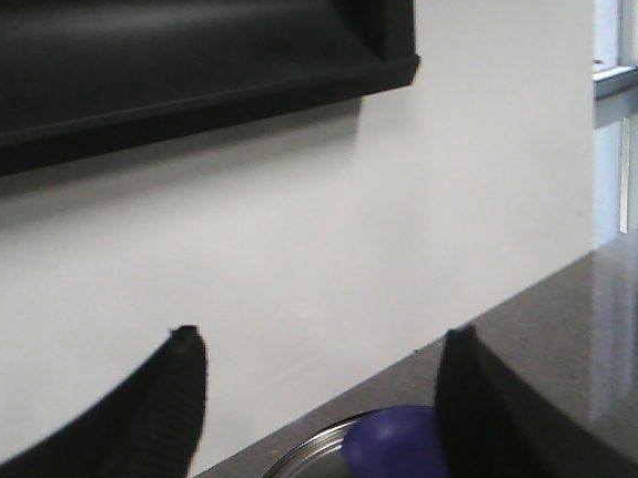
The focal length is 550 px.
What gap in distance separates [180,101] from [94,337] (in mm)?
190

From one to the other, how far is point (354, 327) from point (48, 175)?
312 millimetres

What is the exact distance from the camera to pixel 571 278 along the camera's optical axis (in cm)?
69.8

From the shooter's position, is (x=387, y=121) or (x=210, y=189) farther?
(x=387, y=121)

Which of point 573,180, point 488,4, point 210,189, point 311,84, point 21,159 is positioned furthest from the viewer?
point 573,180

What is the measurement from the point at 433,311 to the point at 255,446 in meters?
0.235

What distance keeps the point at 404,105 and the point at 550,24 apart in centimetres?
22.5

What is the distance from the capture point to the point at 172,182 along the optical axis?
1.343 ft

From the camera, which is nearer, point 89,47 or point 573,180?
point 89,47

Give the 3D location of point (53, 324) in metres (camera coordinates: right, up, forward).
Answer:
(-0.185, -0.059, 0.393)

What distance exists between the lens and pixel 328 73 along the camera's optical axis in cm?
39.5

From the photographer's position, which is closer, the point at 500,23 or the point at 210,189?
the point at 210,189

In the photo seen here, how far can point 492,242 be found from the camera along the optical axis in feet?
2.089

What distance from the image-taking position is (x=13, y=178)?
35.4 centimetres

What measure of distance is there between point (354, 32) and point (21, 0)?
228 millimetres

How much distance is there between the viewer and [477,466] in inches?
3.55

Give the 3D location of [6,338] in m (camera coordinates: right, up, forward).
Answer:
(-0.210, -0.067, 0.379)

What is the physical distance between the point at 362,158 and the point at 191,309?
0.202m

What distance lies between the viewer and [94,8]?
32.8cm

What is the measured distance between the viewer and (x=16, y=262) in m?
0.368

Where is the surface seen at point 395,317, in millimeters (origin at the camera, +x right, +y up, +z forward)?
(81, -83, 580)

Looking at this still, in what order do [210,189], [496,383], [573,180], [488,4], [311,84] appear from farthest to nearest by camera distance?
[573,180] → [488,4] → [210,189] → [311,84] → [496,383]

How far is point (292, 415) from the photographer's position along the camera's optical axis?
53.5 centimetres
